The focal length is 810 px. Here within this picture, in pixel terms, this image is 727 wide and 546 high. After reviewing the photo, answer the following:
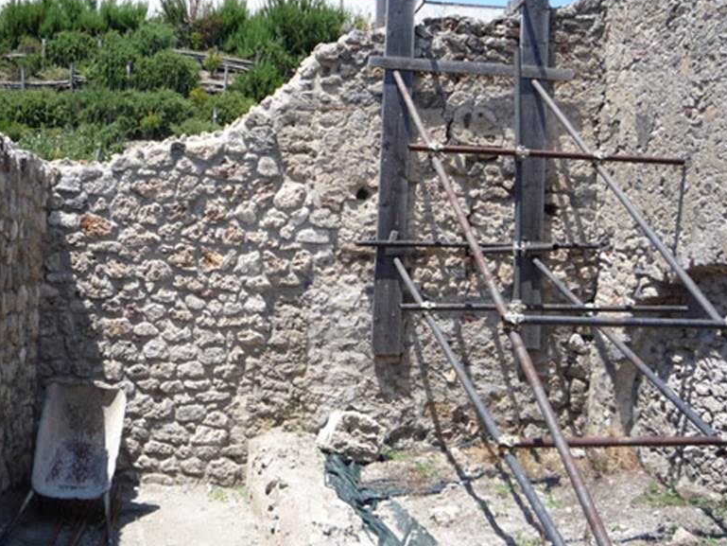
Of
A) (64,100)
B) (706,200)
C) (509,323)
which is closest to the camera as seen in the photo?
(509,323)

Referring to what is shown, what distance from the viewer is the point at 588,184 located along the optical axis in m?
5.62

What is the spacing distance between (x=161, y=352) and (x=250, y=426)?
30.0 inches

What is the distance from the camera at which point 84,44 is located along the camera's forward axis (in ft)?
50.1

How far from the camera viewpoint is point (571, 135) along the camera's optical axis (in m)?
5.33

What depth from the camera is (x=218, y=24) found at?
54.1ft

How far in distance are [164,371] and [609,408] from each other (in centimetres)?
293

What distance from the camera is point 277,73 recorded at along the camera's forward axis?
15.2 metres

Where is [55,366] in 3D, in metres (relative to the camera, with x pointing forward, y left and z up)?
(5.31, 2.04, -0.62)

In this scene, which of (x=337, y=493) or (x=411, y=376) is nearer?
(x=337, y=493)

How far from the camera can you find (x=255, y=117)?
5.27 meters

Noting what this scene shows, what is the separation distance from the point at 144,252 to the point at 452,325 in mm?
2091

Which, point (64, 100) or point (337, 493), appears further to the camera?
point (64, 100)

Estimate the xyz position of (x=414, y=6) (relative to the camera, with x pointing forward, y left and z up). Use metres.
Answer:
(5.29, -0.33, 1.73)

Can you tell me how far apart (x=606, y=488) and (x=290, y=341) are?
2.13m

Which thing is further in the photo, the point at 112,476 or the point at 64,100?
the point at 64,100

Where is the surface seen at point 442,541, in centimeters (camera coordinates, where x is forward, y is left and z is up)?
(413, -40, -136)

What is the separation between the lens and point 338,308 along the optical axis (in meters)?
5.34

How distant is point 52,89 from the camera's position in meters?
14.1

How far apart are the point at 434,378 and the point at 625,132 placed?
2.02 meters

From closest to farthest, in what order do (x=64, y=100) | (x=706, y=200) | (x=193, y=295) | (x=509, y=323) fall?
(x=509, y=323)
(x=706, y=200)
(x=193, y=295)
(x=64, y=100)

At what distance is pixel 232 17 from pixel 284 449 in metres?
13.4

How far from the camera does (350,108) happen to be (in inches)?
209
